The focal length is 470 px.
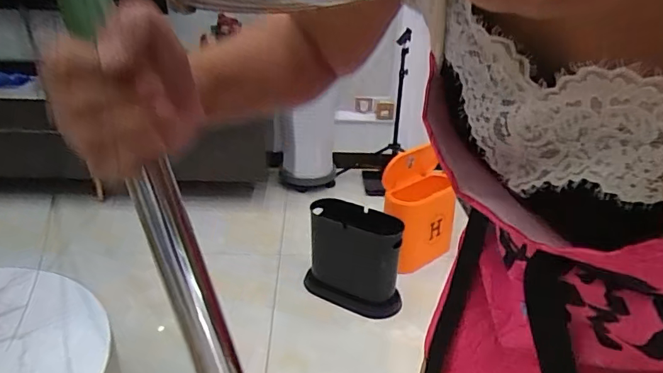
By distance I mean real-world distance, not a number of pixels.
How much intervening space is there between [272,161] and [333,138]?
30.4 centimetres

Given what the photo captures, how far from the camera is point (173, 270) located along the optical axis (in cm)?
25.0

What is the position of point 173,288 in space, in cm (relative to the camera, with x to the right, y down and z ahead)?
(-8.3, 5.4, 24.9)

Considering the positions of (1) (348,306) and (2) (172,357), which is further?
(1) (348,306)

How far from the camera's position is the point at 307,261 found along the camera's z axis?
6.097ft

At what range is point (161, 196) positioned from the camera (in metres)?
0.256

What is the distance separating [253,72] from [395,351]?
1179mm

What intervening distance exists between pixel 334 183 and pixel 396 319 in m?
0.883

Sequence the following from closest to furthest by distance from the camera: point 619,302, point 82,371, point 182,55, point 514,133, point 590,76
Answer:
point 590,76 < point 514,133 < point 182,55 < point 619,302 < point 82,371

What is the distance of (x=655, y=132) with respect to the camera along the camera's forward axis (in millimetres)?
190

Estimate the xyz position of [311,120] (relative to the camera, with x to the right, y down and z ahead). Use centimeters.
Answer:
(-8.7, -29.2, 208.6)

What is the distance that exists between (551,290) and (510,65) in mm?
269

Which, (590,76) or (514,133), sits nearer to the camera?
(590,76)

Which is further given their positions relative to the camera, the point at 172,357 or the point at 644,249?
the point at 172,357

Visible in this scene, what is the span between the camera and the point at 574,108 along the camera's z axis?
8.57 inches

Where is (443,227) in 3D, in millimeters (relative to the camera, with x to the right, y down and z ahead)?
(411, 151, 1734)

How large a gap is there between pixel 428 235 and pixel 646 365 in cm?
126.9

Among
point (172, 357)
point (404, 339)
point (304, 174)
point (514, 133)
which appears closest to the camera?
point (514, 133)

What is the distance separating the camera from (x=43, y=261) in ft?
4.516

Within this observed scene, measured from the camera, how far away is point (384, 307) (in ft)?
4.832

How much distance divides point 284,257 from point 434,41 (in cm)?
159.6

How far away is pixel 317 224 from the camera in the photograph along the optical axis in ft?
5.113

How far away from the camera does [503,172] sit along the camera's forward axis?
0.286 metres
